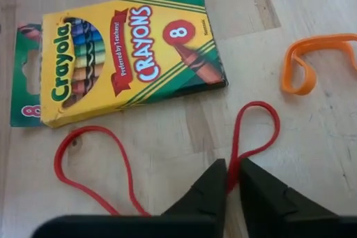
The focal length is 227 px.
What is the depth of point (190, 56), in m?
0.120
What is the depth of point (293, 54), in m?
0.124
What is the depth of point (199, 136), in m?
0.119
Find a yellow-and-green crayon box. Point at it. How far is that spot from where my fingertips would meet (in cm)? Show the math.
Where the fingertips would meet: at (233, 167), depth ~ 11.0 cm
Yellow-and-green crayon box: at (120, 56), depth ~ 12.2 cm
Forward = object depth - fingertip depth = 12.2 - 11.0 = 1.2 cm
Right of the fingertips ~ -6.0 cm
Down from the fingertips ~ -5.8 cm
Distance = sqrt(forward**2 + right**2 + down**2) = sqrt(1.2**2 + (-6.0)**2 + (-5.8)**2) = 8.4 cm
